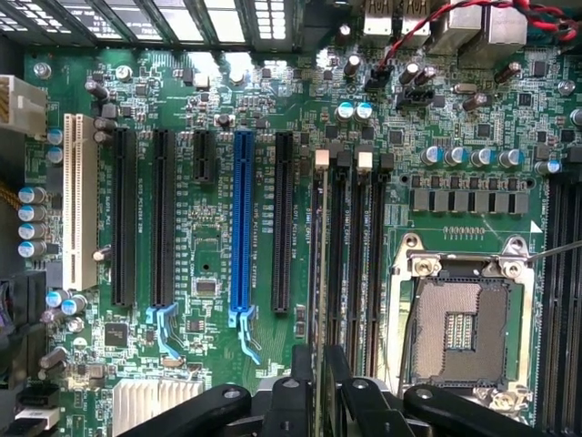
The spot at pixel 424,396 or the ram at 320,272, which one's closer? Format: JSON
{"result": "spot at pixel 424,396"}
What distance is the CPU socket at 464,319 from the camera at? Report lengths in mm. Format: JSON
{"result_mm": 188}
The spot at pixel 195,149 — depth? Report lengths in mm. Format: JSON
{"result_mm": 178}
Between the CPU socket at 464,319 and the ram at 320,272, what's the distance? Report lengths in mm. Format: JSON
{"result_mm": 80}
